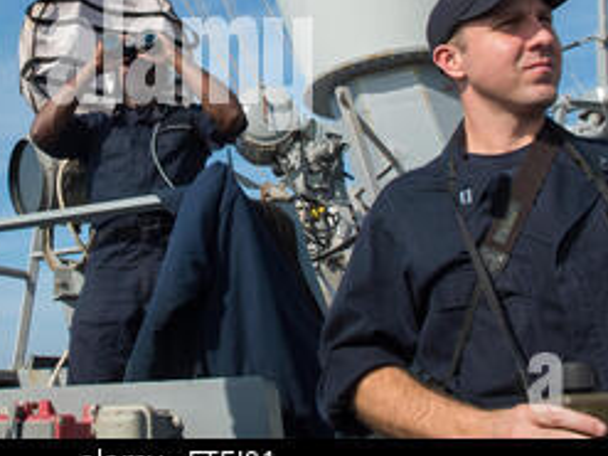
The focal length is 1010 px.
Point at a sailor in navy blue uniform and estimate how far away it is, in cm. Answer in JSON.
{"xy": [131, 171], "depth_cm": 322.7}
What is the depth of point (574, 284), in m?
1.617
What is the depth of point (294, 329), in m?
2.410
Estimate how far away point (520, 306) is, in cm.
162.2
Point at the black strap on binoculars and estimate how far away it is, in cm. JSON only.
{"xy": [500, 237], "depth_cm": 168.2}
